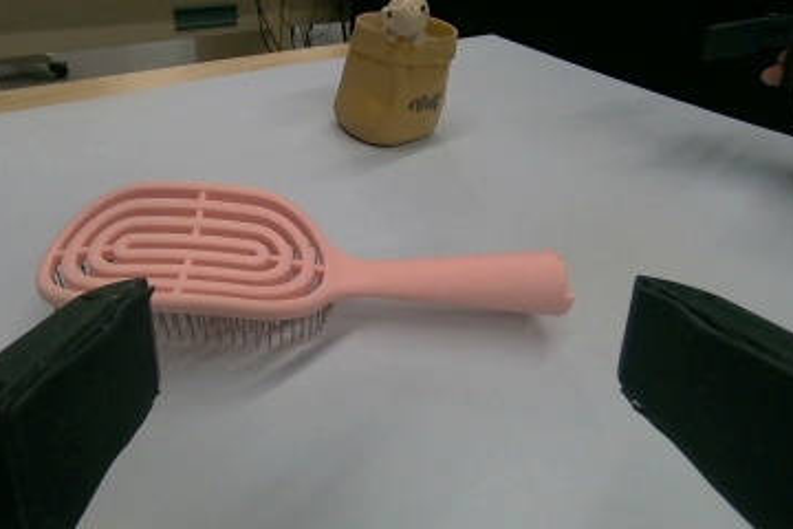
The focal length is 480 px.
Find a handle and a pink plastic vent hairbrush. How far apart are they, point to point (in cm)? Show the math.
Handle: pixel (501, 281), depth: about 20.8 cm
Pink plastic vent hairbrush: pixel (234, 258), depth: about 19.2 cm
Gap in the image plane: about 11.3 cm
Depth gap = 20.8 - 19.2 = 1.6 cm
Distance = sqrt(gap in the image plane^2 + depth gap^2) = sqrt(11.3^2 + 1.6^2) = 11.4 cm
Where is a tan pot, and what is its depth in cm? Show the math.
Pixel: (393, 80)
Opposite edges: (379, 145), (404, 37)
Span in pixels = sqrt((404 - 379)^2 + (145 - 37)^2) = 111 px
Real span: about 7.3 cm
Distance = focal length * real span / span in pixels = 480 * 7.3 / 111 = 31.6 cm
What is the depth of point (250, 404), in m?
0.178
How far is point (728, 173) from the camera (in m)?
0.395
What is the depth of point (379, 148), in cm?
35.7
